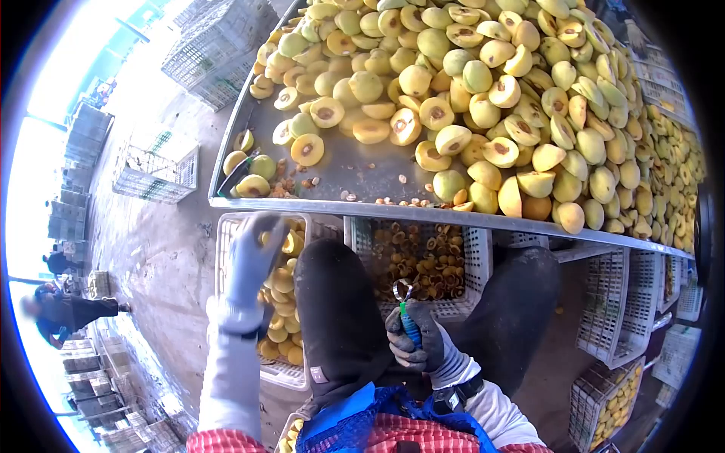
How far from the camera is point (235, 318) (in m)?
0.266

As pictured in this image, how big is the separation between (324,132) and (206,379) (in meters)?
0.533

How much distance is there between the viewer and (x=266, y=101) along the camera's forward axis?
52.8 cm

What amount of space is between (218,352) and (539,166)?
585mm

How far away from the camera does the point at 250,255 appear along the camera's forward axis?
29.5 centimetres

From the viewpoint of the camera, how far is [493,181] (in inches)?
12.98

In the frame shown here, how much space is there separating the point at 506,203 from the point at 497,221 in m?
0.040

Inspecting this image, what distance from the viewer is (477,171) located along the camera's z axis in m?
0.340

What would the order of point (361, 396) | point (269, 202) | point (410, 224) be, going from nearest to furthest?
1. point (361, 396)
2. point (269, 202)
3. point (410, 224)

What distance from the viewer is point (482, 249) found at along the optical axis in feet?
1.660

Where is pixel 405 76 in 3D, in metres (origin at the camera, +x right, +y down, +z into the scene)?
(0.086, -0.298, 0.357)

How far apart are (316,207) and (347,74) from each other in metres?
0.312

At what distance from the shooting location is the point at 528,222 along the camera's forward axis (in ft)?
1.010

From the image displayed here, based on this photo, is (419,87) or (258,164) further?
(258,164)

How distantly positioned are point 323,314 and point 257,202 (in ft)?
0.836

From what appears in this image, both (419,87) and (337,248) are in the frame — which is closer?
(419,87)

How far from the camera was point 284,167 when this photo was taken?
479 millimetres

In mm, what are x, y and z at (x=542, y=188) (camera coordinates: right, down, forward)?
(295, -75, 284)

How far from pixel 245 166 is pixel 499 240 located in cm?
78.4

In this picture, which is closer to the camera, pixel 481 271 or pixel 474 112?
pixel 474 112

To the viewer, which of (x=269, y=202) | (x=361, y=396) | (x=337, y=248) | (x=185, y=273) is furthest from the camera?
(x=185, y=273)

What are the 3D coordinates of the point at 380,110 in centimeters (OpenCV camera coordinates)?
(3.9, -23.8, 40.1)

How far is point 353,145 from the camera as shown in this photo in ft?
1.514
